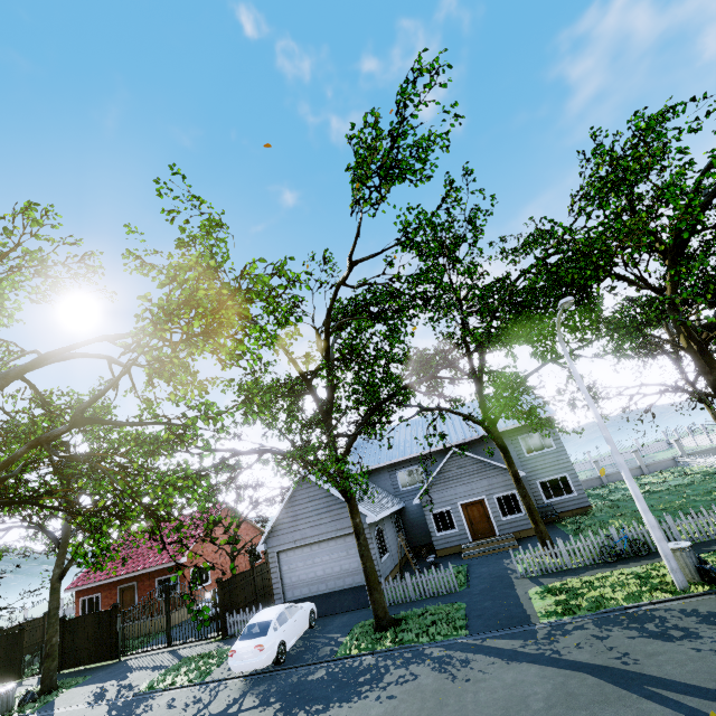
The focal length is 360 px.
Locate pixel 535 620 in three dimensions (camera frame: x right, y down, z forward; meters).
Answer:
(5.41, 8.00, 10.92)

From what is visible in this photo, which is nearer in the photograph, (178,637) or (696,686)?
(696,686)

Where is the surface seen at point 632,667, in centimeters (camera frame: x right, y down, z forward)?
(584, 658, 761)

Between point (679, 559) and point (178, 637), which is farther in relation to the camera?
point (178, 637)

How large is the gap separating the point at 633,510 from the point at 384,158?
73.2ft

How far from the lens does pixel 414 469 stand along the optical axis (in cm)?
2638

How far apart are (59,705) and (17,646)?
960 cm

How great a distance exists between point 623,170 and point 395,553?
2163 cm

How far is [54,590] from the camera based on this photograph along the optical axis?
18.1m

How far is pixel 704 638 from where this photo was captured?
7930mm

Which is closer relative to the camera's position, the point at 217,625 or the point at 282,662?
the point at 282,662

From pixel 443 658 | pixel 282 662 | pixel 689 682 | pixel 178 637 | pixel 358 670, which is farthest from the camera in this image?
pixel 178 637

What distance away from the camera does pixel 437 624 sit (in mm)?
11922

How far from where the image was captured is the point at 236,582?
760 inches

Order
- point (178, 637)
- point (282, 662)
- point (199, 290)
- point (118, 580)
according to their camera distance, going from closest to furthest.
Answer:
point (199, 290) < point (282, 662) < point (178, 637) < point (118, 580)

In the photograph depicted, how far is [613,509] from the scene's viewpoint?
70.7 ft

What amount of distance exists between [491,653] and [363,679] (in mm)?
3698

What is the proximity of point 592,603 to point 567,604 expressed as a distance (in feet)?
2.47

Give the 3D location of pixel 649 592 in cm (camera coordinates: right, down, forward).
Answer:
(868, 698, 1066)

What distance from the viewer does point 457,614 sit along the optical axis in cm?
1271

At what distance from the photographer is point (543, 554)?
47.7ft

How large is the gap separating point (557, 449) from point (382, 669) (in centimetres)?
1871

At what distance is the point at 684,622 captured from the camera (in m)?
8.72
